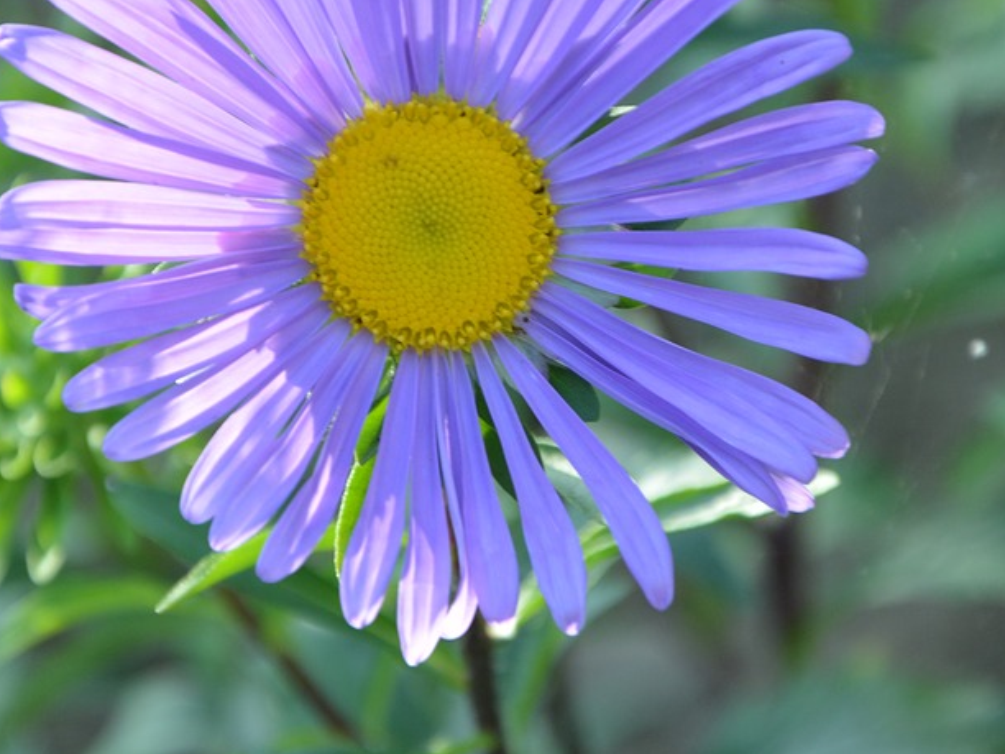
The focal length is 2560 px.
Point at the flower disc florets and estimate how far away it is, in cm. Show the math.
Location: (427, 224)
Opposite edges: (330, 143), (527, 306)
Apparent span = √((527 - 330)² + (306 - 143)²) = 256 px
Actual span ≈ 1.3 cm
Distance = focal length × actual span / apparent span = 2560 × 1.3 / 256 = 13.0 cm
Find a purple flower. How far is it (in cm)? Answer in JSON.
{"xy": [424, 184], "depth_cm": 13.2}
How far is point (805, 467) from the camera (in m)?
0.122
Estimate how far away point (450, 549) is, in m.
0.129
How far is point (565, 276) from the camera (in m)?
0.133
